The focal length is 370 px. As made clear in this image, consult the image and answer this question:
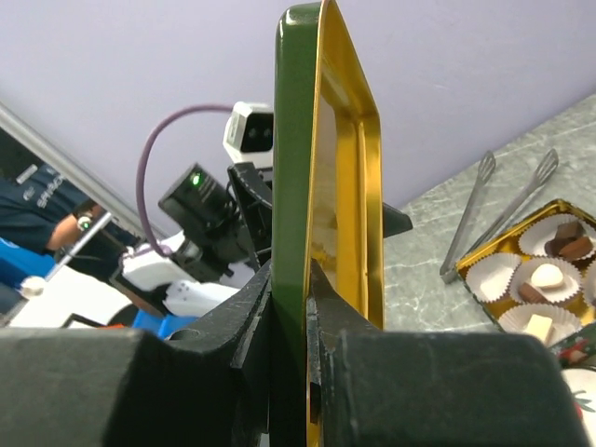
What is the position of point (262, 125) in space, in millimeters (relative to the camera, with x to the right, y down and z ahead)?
(-39, -88, 335)

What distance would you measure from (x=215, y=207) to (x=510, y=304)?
0.380 meters

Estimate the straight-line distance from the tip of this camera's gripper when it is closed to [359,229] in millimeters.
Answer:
90

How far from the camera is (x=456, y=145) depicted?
2.361 feet

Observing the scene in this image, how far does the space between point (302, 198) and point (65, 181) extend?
167.0 centimetres

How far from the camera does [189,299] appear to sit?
60.5 centimetres

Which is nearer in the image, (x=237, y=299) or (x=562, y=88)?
(x=237, y=299)

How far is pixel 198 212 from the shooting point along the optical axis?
1.220 feet

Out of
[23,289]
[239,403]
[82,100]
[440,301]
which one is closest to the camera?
[239,403]

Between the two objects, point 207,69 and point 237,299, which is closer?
point 237,299

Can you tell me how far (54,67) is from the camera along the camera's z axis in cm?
62.2

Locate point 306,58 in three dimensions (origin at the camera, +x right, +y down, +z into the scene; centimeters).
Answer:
(0.1, -4.5, 10.1)

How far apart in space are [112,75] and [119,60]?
0.031m

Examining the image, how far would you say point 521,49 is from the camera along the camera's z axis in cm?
62.9

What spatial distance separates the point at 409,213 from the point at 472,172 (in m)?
0.143

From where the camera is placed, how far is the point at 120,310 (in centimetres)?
170.8

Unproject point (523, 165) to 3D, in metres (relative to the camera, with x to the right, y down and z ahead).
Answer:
(0.385, -0.100, 0.640)

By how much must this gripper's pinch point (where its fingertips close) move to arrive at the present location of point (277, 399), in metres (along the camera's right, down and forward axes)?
(-0.002, 0.030, -0.049)

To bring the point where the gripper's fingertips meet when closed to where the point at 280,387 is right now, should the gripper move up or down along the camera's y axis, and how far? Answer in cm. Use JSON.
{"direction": "down", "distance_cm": 2.7}

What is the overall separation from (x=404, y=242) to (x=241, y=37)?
1.518ft

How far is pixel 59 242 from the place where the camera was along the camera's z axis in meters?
1.361

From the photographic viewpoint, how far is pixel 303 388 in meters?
0.099

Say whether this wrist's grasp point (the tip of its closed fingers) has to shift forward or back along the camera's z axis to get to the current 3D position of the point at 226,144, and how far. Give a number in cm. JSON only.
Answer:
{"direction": "forward", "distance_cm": 19.5}

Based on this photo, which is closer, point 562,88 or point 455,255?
point 455,255

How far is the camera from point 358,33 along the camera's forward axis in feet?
2.001

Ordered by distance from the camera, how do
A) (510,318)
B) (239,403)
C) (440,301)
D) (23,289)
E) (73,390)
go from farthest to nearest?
(23,289), (440,301), (510,318), (239,403), (73,390)

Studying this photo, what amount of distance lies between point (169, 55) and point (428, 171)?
53.2cm
